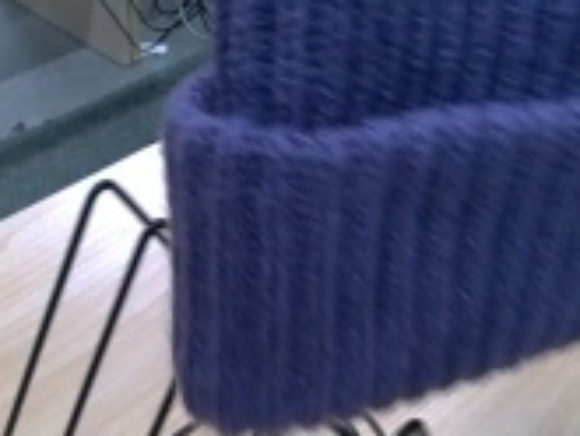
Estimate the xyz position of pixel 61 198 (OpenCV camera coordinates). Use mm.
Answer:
(-154, -13, 501)

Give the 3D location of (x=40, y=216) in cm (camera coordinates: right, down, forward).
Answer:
(-16.4, -0.1, 48.8)

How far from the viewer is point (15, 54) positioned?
174.8 cm

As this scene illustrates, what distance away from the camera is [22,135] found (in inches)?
59.86

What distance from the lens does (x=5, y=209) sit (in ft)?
4.426

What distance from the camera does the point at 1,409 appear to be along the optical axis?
37.2 cm

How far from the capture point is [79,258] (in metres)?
0.462

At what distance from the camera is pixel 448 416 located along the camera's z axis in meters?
0.399

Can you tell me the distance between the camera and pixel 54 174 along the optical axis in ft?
4.730

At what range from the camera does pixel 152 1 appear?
1.973 m

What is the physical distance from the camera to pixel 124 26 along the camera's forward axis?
173.4 cm

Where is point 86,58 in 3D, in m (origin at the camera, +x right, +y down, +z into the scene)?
(-0.477, -0.369, 1.769)
